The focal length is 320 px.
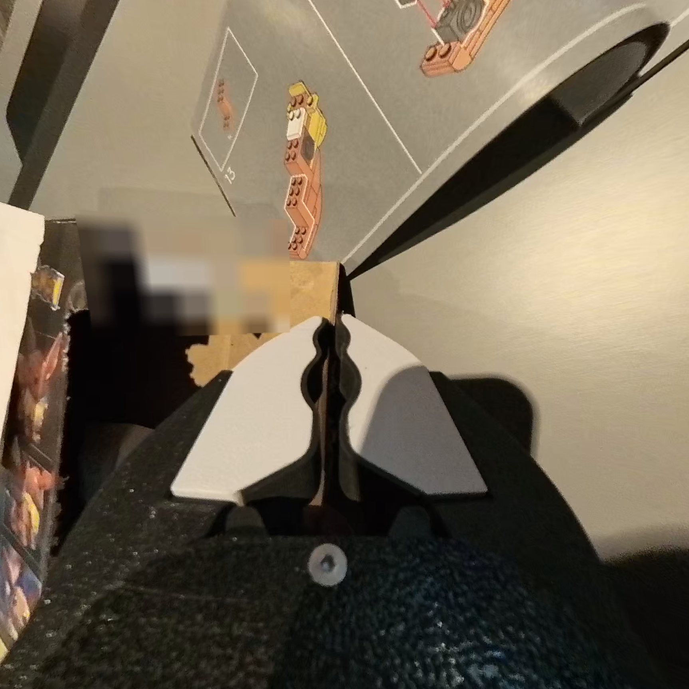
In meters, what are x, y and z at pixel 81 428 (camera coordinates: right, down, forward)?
(-0.182, 0.058, 0.214)

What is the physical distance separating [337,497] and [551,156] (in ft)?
0.55

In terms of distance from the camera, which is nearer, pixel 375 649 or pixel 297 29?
pixel 375 649

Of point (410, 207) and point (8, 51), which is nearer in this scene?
point (410, 207)

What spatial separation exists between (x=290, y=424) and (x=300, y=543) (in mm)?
29

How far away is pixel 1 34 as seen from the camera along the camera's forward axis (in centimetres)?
230.6

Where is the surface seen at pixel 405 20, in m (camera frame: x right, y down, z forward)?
(0.019, -0.106, 0.107)

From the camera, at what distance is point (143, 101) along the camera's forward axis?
0.752ft

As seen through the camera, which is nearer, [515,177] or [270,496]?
[270,496]

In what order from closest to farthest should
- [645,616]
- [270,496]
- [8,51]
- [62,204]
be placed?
[270,496] → [645,616] → [62,204] → [8,51]

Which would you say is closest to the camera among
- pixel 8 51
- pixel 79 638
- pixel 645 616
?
pixel 79 638

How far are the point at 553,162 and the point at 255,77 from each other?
138 millimetres

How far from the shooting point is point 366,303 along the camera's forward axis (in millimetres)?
153

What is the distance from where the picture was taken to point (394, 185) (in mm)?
121

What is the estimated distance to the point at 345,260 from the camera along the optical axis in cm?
14.8

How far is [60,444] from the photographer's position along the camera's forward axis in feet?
0.42

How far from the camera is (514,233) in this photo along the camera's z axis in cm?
12.5

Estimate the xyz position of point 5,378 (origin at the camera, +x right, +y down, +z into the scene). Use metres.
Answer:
(-0.153, 0.015, 0.139)

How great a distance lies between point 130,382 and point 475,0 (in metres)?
0.26

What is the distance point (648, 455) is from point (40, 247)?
9.70 inches

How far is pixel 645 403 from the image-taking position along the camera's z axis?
10.8 centimetres

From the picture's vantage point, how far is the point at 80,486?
0.596 feet

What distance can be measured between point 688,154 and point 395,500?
0.443 feet
